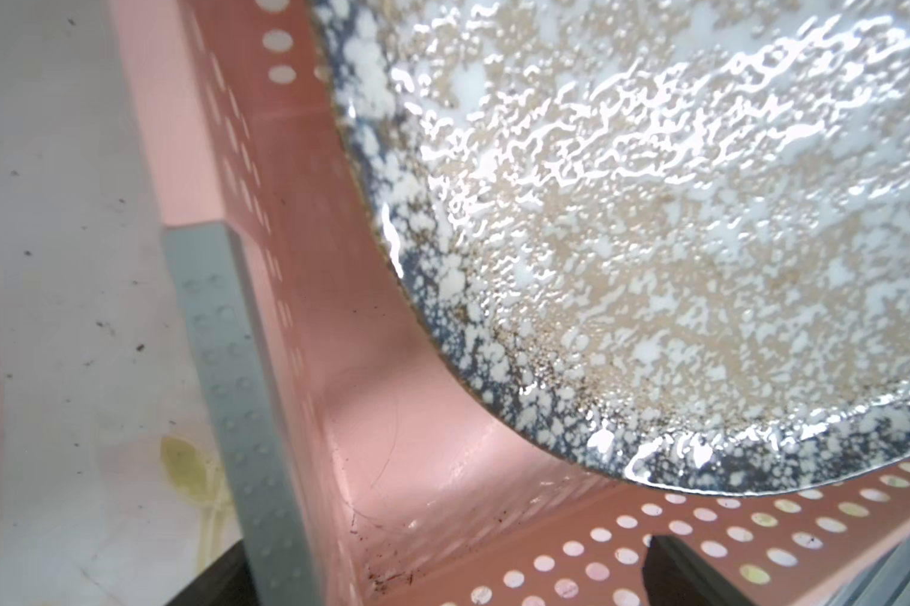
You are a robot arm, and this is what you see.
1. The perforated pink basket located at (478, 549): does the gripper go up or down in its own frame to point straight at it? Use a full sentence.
To aim directly at the perforated pink basket located at (478, 549), the end effector must shift, in its own frame, down.
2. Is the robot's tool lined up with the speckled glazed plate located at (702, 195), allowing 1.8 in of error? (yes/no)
No.
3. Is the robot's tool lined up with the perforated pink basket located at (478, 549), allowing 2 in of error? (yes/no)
No.
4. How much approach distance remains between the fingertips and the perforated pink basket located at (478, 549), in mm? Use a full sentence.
Projected onto the approach axis, the distance from the fingertips to the perforated pink basket located at (478, 549) comes to 58 mm.
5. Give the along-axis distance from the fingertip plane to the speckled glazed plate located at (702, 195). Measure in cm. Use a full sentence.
Measured along the approach axis, the fingertips are short of the speckled glazed plate located at (702, 195) by 5.8 cm.
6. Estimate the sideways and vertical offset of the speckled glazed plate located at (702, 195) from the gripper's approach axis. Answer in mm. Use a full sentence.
Aligning the claw with the speckled glazed plate located at (702, 195) in the gripper's own frame takes 70 mm to the right and 69 mm up.
